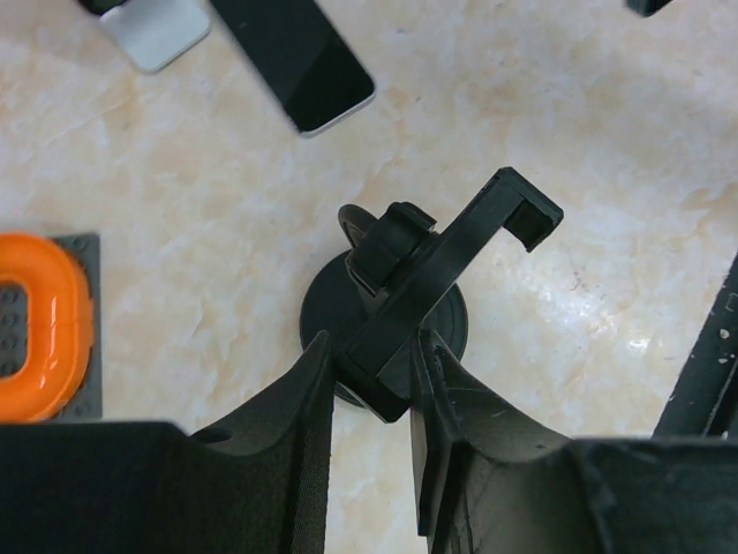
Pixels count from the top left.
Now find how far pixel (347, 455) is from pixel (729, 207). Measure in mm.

334 millimeters

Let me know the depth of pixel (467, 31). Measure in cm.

39.1 centimeters

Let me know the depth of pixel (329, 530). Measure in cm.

32.3 centimeters

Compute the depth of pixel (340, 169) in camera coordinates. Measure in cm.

36.9 centimeters

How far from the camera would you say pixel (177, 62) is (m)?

0.385 meters

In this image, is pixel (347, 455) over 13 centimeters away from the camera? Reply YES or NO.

YES

